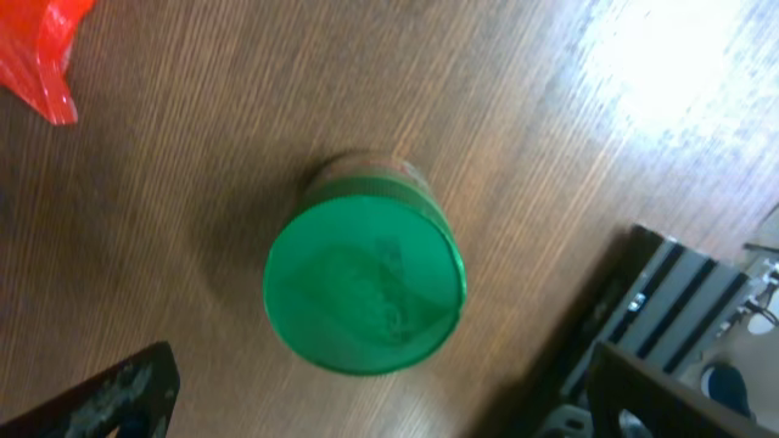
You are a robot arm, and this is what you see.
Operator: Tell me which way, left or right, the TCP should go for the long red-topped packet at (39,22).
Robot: I'm going with left.
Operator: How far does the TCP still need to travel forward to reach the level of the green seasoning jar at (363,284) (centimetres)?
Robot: That'd be 3.3 centimetres.
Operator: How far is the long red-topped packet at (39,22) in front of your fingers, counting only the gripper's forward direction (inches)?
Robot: Close to 4.0 inches.
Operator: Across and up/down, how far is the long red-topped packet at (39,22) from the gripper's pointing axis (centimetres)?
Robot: You'd move 13.8 centimetres to the left and 7.7 centimetres up.
